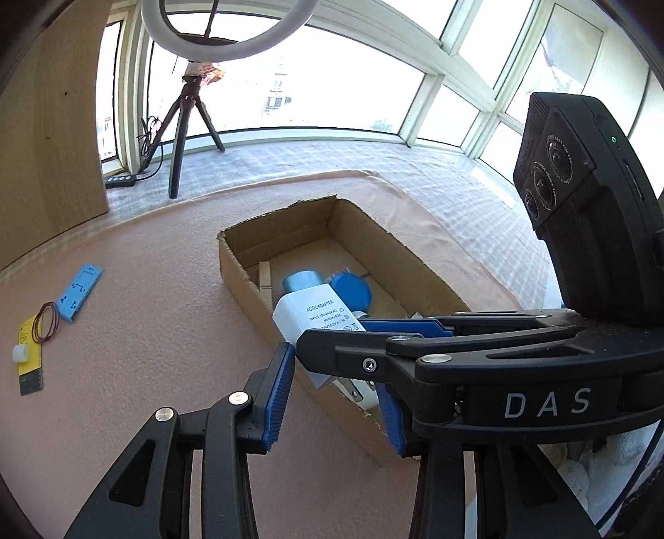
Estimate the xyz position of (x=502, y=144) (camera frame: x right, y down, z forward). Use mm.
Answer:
(1045, -856, 1147)

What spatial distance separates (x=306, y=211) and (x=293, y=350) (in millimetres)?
210

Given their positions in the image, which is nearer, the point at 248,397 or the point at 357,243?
the point at 248,397

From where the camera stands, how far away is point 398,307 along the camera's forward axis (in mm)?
302

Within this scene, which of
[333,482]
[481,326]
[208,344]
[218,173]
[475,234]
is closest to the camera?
[481,326]

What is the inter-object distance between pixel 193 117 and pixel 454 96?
111.3 centimetres

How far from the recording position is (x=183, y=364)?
191 millimetres

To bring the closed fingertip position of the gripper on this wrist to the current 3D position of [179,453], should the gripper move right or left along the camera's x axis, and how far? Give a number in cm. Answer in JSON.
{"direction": "left", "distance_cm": 4.5}

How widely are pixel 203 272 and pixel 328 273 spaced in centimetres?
14.7

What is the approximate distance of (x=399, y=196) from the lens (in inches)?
19.92

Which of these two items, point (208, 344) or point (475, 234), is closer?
point (208, 344)

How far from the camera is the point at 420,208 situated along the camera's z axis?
49.3cm

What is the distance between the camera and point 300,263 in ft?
0.989

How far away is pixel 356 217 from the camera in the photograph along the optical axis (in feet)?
1.009

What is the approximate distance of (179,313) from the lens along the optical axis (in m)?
0.219

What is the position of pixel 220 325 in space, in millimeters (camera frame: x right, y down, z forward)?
(-109, 41, 228)

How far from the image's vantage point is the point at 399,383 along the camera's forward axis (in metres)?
0.062

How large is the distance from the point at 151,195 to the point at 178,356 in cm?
28.0

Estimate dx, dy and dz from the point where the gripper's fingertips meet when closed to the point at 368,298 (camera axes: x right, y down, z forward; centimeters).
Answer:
(3.9, -1.7, 15.0)

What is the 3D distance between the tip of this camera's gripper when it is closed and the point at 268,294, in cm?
12.9

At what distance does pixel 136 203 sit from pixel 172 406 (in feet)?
1.019

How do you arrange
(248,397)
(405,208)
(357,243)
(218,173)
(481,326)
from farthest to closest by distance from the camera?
(405,208) > (218,173) > (357,243) > (481,326) > (248,397)

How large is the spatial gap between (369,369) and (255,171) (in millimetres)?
443

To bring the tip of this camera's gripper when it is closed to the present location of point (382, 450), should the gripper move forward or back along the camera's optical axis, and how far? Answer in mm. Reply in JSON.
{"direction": "forward", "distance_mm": 31}

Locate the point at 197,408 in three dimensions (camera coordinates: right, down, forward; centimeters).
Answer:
(-11.4, 10.6, 17.2)

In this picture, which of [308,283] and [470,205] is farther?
[470,205]

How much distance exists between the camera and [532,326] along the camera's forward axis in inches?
3.30
